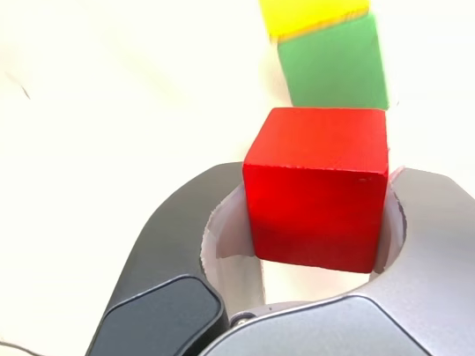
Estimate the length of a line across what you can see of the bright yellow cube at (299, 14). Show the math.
Actual span: about 3.8 cm
Endpoints: (262, 14), (364, 14)
Span in pixels = 364 - 262 = 102 px
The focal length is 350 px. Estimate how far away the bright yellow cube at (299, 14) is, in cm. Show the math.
Distance = focal length * actual span / span in pixels = 350 * 3.8 / 102 = 13.0 cm
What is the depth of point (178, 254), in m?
0.081
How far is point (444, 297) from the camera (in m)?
0.061
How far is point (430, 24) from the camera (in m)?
0.159
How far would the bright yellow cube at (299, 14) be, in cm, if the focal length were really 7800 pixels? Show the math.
Distance = focal length * actual span / span in pixels = 7800 * 3.8 / 102 = 290.6 cm
